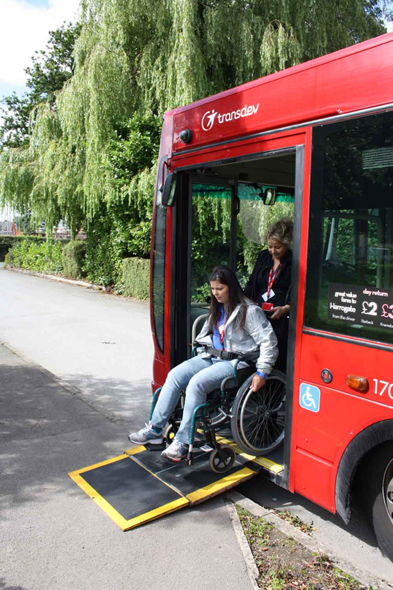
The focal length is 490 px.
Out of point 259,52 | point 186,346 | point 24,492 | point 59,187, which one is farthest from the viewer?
point 59,187

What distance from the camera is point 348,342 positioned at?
107 inches

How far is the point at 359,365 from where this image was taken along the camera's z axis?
2.67m

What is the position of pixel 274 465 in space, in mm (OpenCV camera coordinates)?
(561, 1229, 3496)

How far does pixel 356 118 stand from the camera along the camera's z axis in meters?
2.66

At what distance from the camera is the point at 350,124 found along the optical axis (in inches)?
106

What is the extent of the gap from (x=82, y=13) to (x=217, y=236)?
11.1 m

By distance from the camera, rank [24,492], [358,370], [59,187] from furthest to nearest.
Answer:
[59,187] > [24,492] > [358,370]

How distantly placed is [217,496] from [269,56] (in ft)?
30.2

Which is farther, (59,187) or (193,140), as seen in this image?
(59,187)

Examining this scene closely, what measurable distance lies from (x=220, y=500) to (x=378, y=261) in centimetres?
203

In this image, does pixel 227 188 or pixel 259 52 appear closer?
pixel 227 188

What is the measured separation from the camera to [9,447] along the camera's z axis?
4.33 metres

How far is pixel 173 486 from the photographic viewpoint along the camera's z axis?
11.4 feet

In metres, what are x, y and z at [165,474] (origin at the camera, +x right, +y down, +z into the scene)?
(-0.23, 1.34, 3.63)

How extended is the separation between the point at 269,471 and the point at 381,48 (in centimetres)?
271

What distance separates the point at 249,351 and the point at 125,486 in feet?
4.42

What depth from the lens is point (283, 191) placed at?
525 cm

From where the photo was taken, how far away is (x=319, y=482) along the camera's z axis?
2.94 metres

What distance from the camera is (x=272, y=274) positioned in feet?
13.4

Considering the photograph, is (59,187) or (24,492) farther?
(59,187)

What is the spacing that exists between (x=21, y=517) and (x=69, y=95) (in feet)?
41.5

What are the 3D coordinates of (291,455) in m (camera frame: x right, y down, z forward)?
(0.61, 1.04, 3.15)
